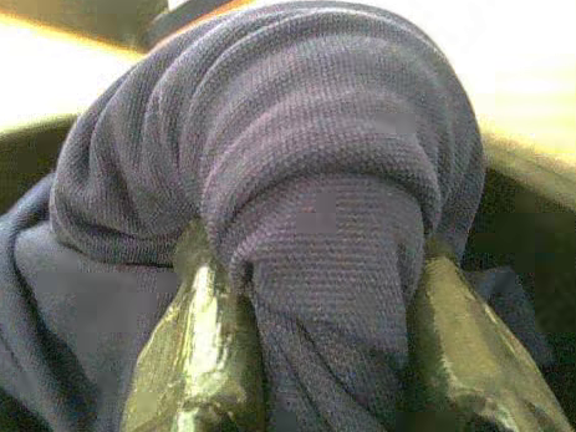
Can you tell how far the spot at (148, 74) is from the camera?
9.2 centimetres
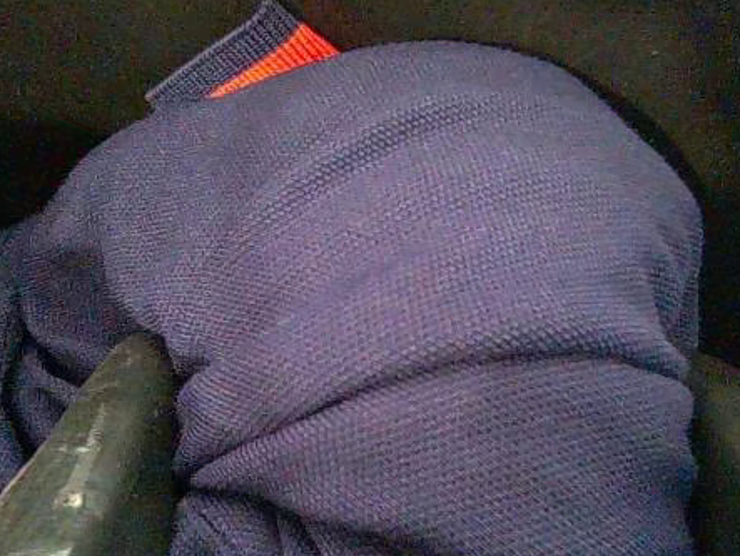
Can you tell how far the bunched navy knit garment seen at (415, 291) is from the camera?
6.6 centimetres
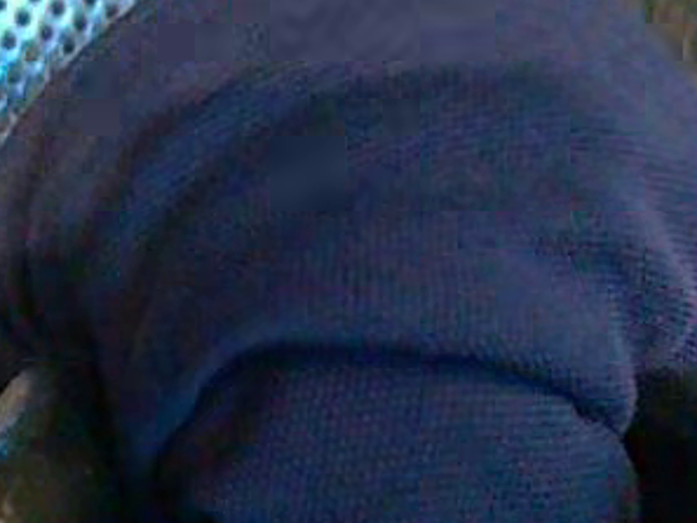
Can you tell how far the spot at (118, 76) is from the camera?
10.1 centimetres
